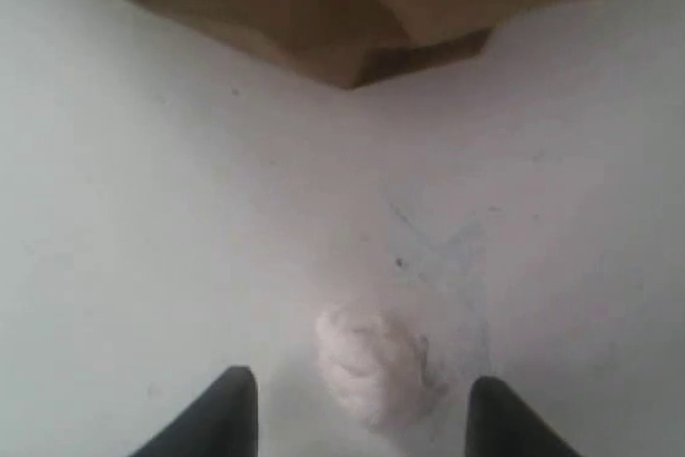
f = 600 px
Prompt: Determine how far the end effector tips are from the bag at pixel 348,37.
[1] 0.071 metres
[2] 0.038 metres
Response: [1] 0.071 metres

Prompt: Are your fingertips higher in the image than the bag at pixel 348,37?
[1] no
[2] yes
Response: [1] no

